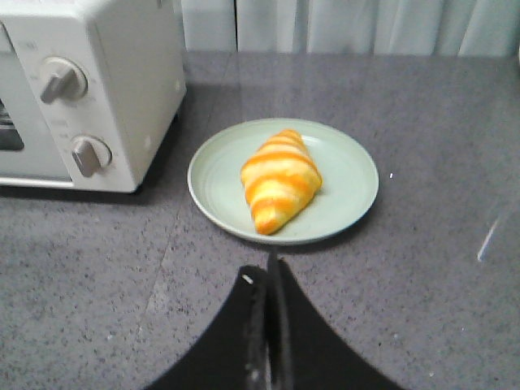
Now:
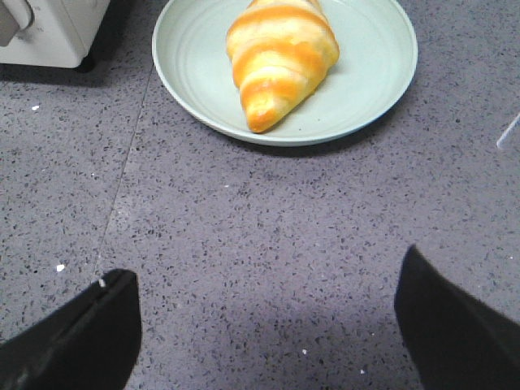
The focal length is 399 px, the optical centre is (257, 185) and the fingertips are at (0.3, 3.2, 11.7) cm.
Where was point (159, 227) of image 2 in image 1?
[187, 306]
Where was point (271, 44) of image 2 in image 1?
[273, 175]
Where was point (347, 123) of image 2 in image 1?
[330, 229]
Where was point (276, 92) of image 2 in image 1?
[277, 206]
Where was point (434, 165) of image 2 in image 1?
[398, 260]
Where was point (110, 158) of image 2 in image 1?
[151, 255]
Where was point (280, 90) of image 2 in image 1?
[279, 206]
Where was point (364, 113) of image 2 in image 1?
[343, 221]
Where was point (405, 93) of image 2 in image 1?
[373, 208]
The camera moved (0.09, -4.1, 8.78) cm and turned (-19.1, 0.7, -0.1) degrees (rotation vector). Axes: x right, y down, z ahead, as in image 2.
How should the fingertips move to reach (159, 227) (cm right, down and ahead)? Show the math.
In image 1: (187, 306)
Lens distortion: small
Corrected for the turn = (187, 306) rotated by (19.1, -0.7, 0.1) degrees = (185, 169)
Parallax in y = 169 - 227 = -58 px
Pixels from centre = 169 - 185 = -16 px
Depth = (focal length · move down - pixels from centre · move ahead) / parallax = (399 · (-4.1) - (-16) · 8.78) / (-58) = (-1635.9 - (-140.48)) / (-58) = -1495.42 / (-58) = 25.8 cm
Right of the camera = (x - centre x) · depth / focal length = (159 - 257) · 25.8 / 399 = -6.3 cm
Down from the camera = (y - centre y) · depth / focal length = (227 - 185) · 25.8 / 399 = 2.7 cm
Offset = (right, down, depth) - fingertips = (-6.3, 2.7, 25.8) - (0.3, 3.2, 11.7) = (-6.6, -0.5, 14.1) cm
Between the fingers? no
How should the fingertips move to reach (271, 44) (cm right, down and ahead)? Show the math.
In image 1: (273, 175)
Lens distortion: small, but there's too little parallax to triangulate reliably
Depth ≈ 27.3 cm
Right of the camera = (x - centre x) · depth / focal length = (271 - 257) · 27.3 / 399 = 1.0 cm
Down from the camera = (y - centre y) · depth / focal length = (44 - 185) · 27.3 / 399 = -9.6 cm
Offset = (right, down, depth) - fingertips = (1.0, -9.6, 27.3) - (0.3, 3.2, 11.7) = (0.7, -12.8, 15.6) cm
Between the fingers? no
